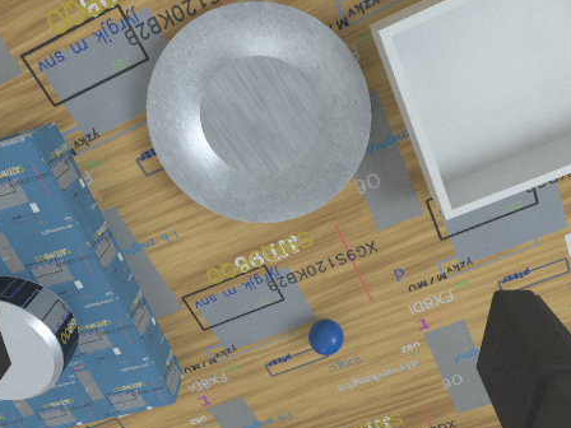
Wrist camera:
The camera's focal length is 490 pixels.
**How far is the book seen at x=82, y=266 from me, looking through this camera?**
~33.9 centimeters

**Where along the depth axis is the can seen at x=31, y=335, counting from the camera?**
~32.0 centimeters

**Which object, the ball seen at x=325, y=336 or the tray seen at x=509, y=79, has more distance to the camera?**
the ball

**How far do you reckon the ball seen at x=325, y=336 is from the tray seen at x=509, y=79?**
~21.8 centimeters

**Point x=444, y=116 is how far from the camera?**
~31.8 centimeters

